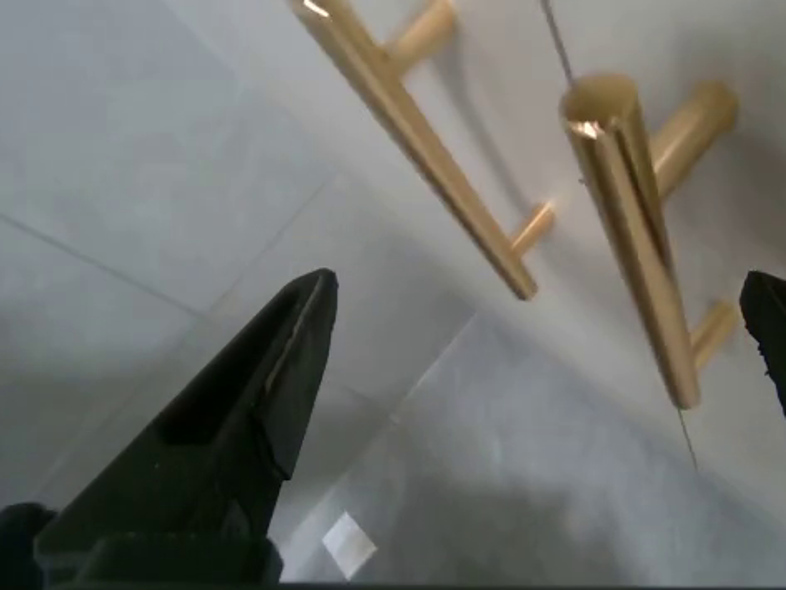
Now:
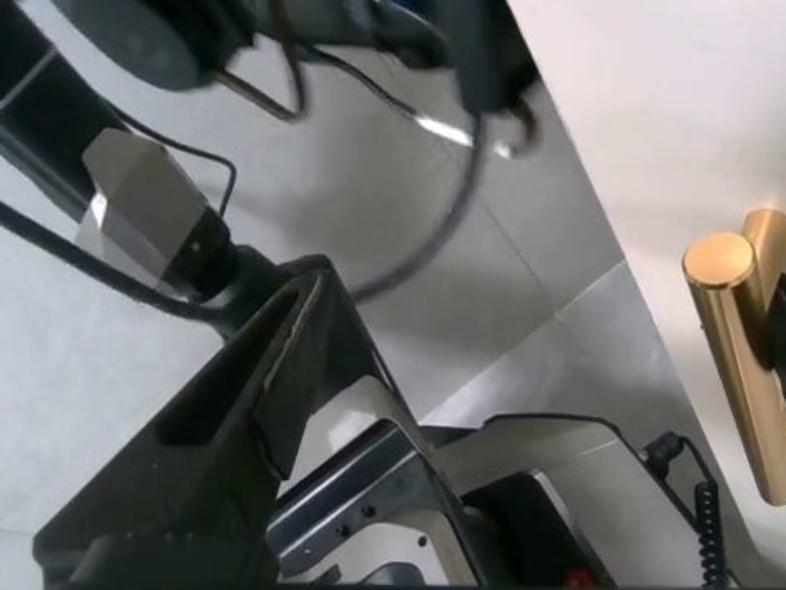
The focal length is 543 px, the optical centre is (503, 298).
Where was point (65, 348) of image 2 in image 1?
out of view
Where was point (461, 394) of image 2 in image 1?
[304, 530]
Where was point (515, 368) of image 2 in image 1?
[357, 486]
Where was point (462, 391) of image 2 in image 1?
[305, 526]
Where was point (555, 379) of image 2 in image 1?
[401, 493]
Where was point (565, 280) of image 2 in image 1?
[389, 387]
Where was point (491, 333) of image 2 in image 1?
[318, 463]
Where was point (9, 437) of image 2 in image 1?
out of view
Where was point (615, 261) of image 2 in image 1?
[439, 353]
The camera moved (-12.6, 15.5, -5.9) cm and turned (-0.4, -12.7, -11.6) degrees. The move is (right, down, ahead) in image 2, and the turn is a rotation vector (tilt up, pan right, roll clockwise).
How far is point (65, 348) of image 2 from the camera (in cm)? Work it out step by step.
Same point in image 1: out of view, so can't triangulate
Estimated depth ≈ 65.9 cm
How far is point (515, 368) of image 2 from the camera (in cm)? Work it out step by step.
Same point in image 1: (357, 486)
Lens distortion: small
Without the rotation = (357, 486) rotated by (0.4, 12.7, 11.6) degrees = (448, 454)
Parallax in y = 454 - 368 = 86 px
Pixels from centre = 454 - 298 = 156 px
Depth = (focal length * move down - pixels from centre * move ahead) / parallax = (543 * 15.5 - 156 * (-5.9)) / 86 = (8416.5 - (-920.4)) / 86 = 9336.9 / 86 = 108.6 cm
